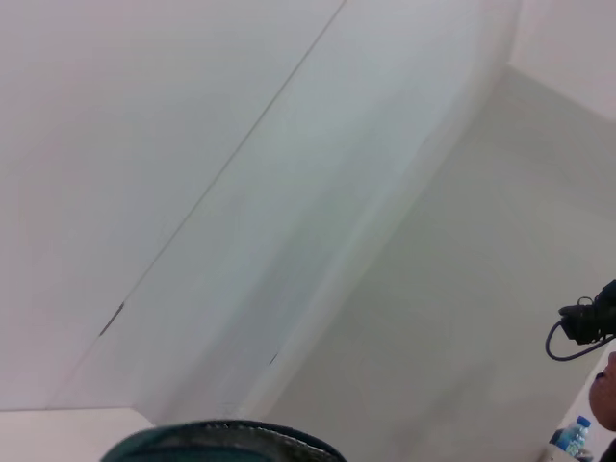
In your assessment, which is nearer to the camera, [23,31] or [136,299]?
[23,31]

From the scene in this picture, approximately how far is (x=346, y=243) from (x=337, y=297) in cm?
24.5

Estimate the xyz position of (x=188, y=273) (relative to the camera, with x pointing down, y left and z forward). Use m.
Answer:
(0.051, 0.146, 0.752)

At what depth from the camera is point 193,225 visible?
695mm

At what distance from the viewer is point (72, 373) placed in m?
0.665

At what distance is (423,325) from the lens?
4.916 ft

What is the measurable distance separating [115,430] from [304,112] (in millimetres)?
469

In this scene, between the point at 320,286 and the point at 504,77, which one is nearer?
the point at 320,286

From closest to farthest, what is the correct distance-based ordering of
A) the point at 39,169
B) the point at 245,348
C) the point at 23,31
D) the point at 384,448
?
the point at 23,31 < the point at 39,169 < the point at 245,348 < the point at 384,448

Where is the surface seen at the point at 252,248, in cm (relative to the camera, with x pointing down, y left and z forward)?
(2.2, 7.3, 86.8)

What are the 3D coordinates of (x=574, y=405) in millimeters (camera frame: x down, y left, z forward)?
(420, -664, 1444)

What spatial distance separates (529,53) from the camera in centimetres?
152.4

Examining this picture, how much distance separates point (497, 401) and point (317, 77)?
3.471 ft

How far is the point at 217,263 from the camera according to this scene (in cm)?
80.1

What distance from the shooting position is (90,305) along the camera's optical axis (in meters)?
0.619

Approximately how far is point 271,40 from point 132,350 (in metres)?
0.418

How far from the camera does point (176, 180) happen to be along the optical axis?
2.017 feet

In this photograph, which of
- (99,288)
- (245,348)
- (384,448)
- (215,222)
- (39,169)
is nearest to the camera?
(39,169)

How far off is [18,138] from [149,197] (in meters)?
0.179

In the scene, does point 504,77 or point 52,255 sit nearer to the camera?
point 52,255

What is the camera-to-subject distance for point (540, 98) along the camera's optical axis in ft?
5.127

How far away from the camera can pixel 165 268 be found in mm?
696

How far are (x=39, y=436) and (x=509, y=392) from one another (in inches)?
46.24
